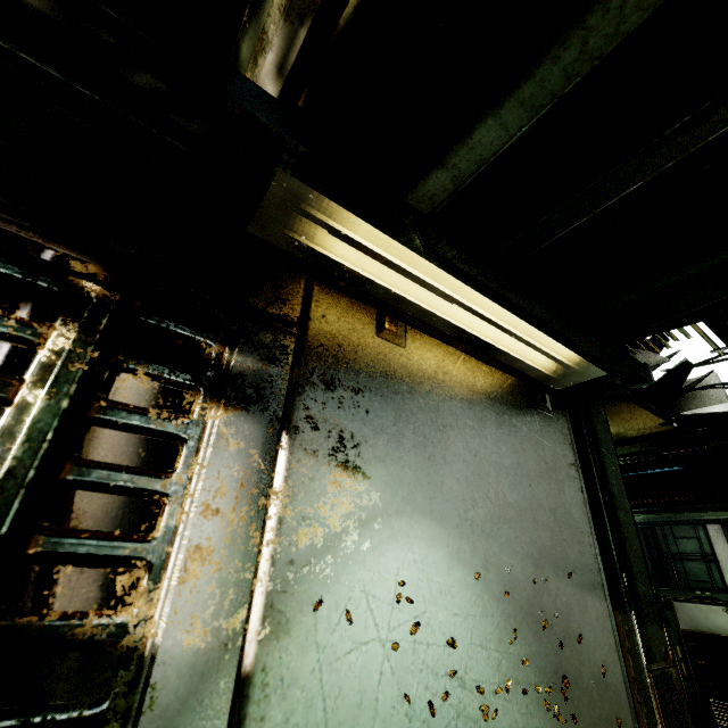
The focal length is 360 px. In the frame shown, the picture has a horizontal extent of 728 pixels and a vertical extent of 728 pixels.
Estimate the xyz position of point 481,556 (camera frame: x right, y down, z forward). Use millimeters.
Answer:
(398, 651, 1229)

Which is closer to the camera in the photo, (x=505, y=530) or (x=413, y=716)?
(x=413, y=716)

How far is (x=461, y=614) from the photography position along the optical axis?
3.59 feet

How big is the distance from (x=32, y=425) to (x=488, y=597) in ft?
4.30

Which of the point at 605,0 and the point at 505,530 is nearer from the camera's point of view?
the point at 605,0

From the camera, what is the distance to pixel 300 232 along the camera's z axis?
43.1 inches

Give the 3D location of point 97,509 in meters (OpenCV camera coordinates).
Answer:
(-0.51, 0.28, 0.70)

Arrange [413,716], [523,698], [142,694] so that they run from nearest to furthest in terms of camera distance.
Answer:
[142,694] < [413,716] < [523,698]

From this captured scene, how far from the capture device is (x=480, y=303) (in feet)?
4.38

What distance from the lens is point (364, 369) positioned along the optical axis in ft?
4.04

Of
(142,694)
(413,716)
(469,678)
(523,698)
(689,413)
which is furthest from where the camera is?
(689,413)

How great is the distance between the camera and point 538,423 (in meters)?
1.76

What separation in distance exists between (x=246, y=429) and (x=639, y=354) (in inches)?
124

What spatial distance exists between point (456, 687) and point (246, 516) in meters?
0.77

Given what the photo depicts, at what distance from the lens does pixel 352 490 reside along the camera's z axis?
103cm

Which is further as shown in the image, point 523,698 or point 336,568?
point 523,698

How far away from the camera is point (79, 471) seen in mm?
704

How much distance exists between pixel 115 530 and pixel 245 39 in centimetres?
131

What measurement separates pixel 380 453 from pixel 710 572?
12351 mm

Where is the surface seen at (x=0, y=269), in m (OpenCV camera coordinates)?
(-0.75, -0.20, 0.75)

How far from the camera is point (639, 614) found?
166cm

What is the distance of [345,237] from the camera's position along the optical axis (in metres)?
1.14

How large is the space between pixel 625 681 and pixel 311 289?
1931mm
